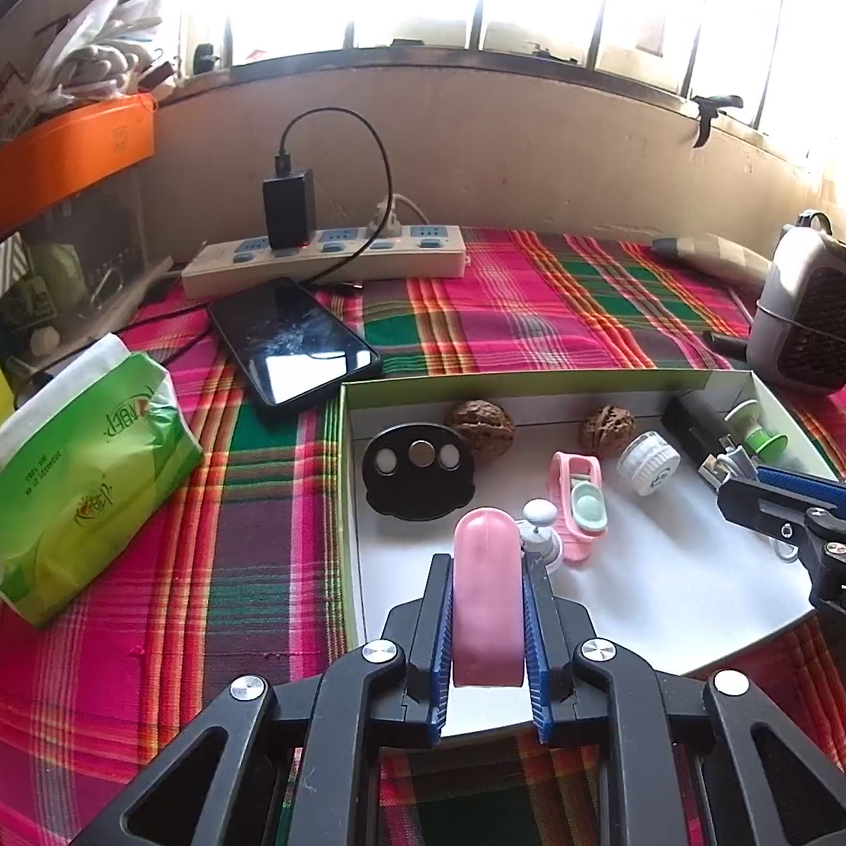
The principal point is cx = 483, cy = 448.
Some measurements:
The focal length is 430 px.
Where would the pink clip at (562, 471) be in the camera's coordinate system (x right, y down, z forward)? Give x, y, z in centimetres.
(3.2, 0.6, 17.9)
Tell me the x, y and z of the phone as seen from the camera, in centimetres, with x right, y down, z forward.
(-11.4, -6.2, 23.9)
Write the position of the smooth pink rounded bar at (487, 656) relative to the camera as x, y, z, in centimetres, using the axes x right, y down, z forward.
(0.1, 4.7, 9.6)
